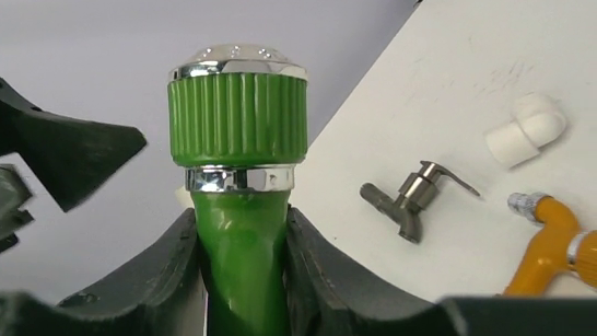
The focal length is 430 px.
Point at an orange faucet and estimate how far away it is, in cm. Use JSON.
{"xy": [561, 247], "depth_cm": 27.6}
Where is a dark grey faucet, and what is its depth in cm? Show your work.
Position in the image: (418, 192)
Edge pixels: (387, 216), (447, 170)
Apparent span = sqrt((447 - 387)^2 + (216 - 170)^2) = 76 px
Physical span: about 7.2 cm
Distance from the camera = focal length * physical span / apparent span = 430 * 7.2 / 76 = 40.7 cm
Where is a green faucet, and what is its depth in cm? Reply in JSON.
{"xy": [238, 132], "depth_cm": 10.0}
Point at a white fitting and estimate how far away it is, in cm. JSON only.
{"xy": [539, 122], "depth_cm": 34.2}
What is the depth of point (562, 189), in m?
0.326
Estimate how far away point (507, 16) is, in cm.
49.6
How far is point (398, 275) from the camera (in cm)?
39.7
